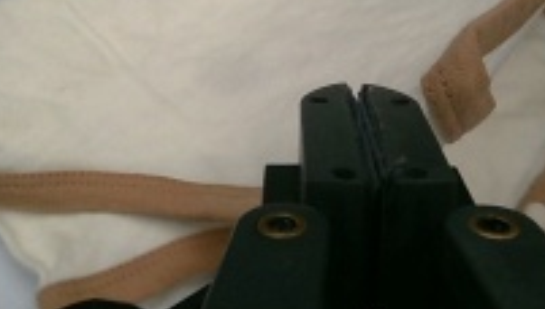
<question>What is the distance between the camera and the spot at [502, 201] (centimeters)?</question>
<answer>It's about 19.1 centimeters away.</answer>
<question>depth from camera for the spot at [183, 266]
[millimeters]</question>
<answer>176 millimeters.</answer>
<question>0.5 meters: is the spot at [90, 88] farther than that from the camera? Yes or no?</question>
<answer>No</answer>
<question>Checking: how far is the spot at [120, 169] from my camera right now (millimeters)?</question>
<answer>The spot at [120, 169] sits about 198 millimeters away.</answer>
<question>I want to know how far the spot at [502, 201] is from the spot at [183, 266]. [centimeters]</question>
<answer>10.5 centimeters or so.</answer>
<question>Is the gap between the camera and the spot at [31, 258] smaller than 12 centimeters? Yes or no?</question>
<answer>No</answer>
